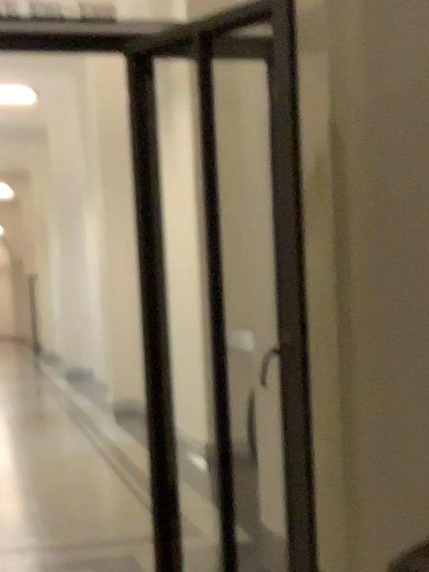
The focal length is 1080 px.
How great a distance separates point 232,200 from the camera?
483 centimetres

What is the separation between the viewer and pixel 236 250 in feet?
15.8

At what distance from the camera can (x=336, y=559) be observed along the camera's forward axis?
387cm

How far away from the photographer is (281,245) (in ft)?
12.5

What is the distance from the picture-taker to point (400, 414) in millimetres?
3577

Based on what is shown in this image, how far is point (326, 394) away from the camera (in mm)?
3814

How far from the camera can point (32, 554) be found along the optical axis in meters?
4.87

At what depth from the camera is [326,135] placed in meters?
3.71
